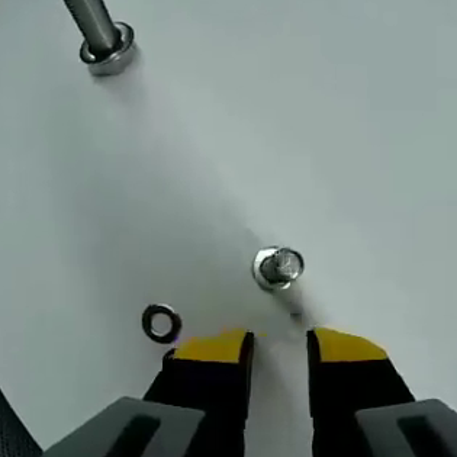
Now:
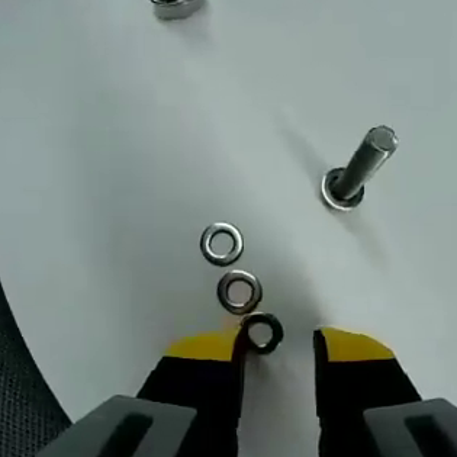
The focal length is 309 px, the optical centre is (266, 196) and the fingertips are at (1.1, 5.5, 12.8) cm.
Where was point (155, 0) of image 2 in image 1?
[87, 59]
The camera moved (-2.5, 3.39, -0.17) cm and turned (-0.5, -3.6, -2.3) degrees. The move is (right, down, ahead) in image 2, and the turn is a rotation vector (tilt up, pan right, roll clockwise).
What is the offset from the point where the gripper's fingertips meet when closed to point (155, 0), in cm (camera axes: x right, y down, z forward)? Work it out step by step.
Match in image 1: (87, 59)
Lens distortion: too large to triangulate
Depth by eye ~ 15.7 cm
Right of the camera ~ -7.0 cm
Down from the camera ~ -12.4 cm
Offset = (right, down, depth) - fingertips = (-7.0, -12.4, 15.7) - (1.1, 5.5, 12.8) = (-8.1, -17.9, 2.9) cm
Would the fingertips close on that exact spot? no
